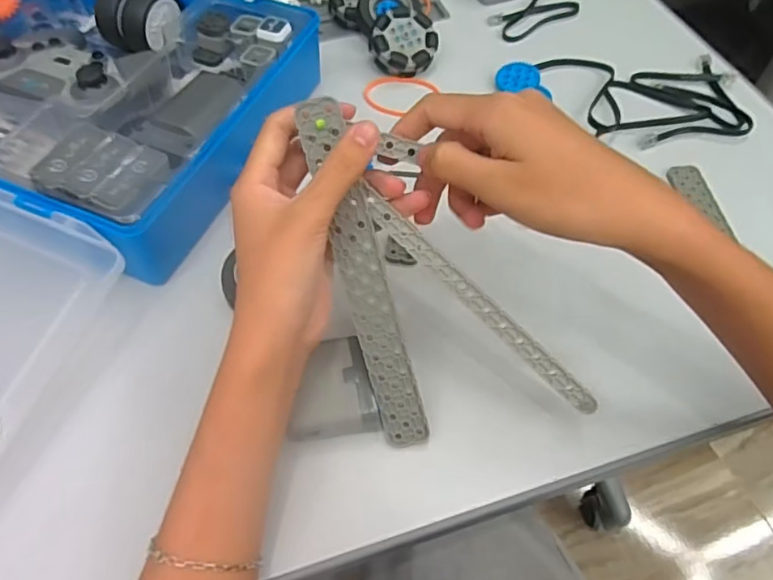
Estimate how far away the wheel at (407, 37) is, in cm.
54.3
